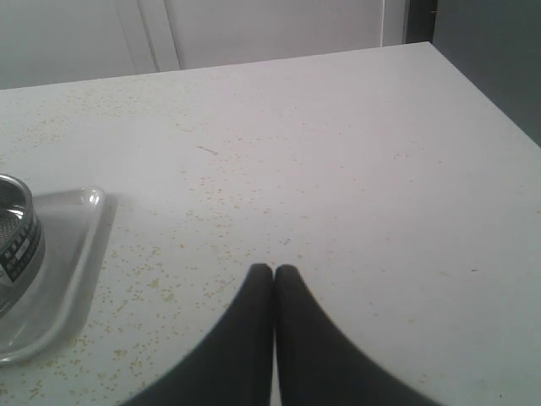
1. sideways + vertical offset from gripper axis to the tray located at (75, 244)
left: 176 millimetres and down: 108 millimetres
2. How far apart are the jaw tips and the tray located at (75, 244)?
~322 millimetres
